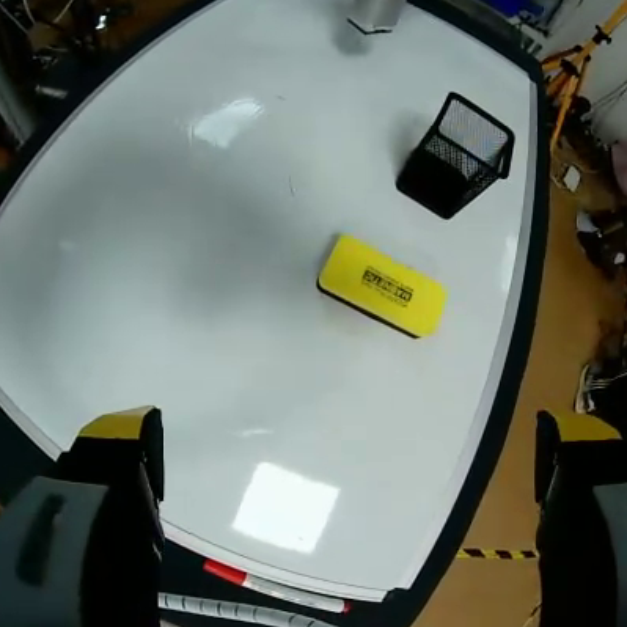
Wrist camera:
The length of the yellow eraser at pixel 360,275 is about 4.3 in.
